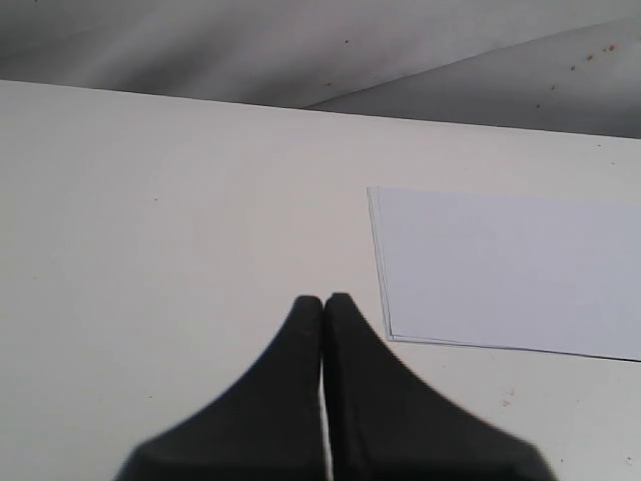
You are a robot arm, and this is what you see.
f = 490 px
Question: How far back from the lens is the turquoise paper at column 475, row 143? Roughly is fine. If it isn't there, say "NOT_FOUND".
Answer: NOT_FOUND

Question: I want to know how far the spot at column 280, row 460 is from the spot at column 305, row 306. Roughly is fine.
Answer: About 2in.

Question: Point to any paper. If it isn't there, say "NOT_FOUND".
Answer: column 511, row 270

